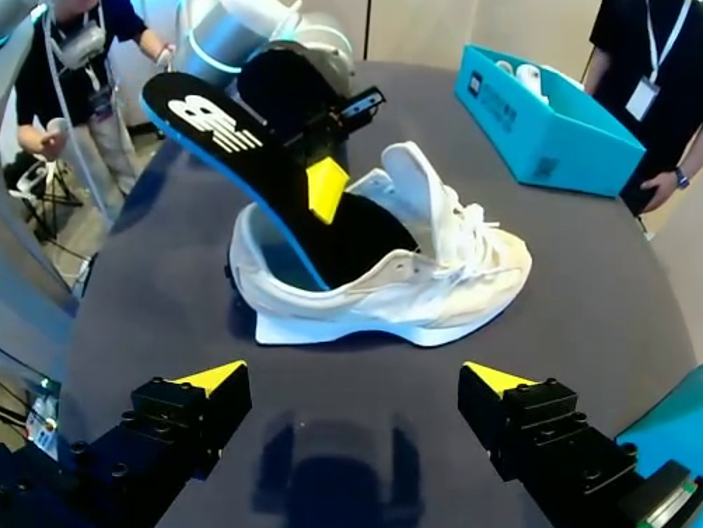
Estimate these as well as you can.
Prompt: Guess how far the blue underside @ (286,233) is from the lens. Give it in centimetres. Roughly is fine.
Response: Looks like 16 centimetres.

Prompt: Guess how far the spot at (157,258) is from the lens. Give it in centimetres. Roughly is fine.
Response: Looks like 31 centimetres.

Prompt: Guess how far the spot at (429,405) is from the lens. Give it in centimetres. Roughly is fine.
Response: Looks like 23 centimetres.

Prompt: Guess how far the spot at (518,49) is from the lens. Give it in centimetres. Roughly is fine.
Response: Looks like 124 centimetres.

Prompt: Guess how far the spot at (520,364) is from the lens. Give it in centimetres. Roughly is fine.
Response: Looks like 25 centimetres.

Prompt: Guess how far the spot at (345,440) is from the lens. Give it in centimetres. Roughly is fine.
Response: Looks like 21 centimetres.

